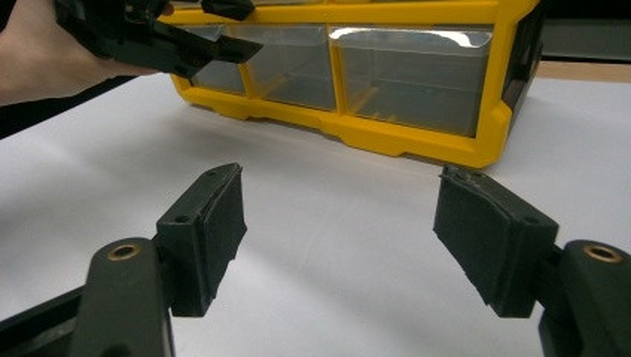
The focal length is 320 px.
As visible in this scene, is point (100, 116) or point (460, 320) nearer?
point (460, 320)

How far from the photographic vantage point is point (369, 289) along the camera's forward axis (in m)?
0.19

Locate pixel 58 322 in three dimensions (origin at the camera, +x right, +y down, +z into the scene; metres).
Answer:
(-0.050, 0.028, 0.063)

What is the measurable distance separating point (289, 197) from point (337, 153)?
66 mm

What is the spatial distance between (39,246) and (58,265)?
0.130ft

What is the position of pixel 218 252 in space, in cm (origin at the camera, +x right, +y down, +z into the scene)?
(-2.5, 1.9, 8.2)

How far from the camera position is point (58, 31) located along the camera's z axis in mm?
216

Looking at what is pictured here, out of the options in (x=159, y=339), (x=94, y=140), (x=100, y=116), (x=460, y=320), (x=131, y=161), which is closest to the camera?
(x=159, y=339)

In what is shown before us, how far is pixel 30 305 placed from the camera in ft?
0.71

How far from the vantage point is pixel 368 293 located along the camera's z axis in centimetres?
18.6

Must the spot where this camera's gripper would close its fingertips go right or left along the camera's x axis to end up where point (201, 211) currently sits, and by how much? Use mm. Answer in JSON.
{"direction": "left", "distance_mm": 35}

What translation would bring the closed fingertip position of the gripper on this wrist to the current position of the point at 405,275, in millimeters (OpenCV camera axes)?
(45, 51, 78)

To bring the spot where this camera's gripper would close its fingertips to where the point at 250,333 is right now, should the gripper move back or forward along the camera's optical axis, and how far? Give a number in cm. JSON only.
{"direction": "forward", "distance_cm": 6.7}

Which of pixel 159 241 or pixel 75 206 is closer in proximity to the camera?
pixel 159 241

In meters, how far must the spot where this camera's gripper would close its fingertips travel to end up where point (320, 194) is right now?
0.15

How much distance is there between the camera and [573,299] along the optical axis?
0.197 feet

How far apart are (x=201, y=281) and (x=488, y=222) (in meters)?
0.07

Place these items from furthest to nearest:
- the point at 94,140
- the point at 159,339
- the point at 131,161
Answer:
1. the point at 94,140
2. the point at 131,161
3. the point at 159,339

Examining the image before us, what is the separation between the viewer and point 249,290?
0.659ft

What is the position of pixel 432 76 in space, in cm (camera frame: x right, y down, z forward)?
(8.4, -7.3, 23.1)

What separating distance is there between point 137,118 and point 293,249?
1.135 feet

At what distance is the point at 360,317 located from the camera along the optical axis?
17.6 centimetres

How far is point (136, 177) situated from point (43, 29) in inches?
5.80

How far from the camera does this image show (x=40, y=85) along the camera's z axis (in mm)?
236

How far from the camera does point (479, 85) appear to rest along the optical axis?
213mm

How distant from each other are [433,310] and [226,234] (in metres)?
0.13

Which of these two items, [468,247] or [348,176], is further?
[348,176]
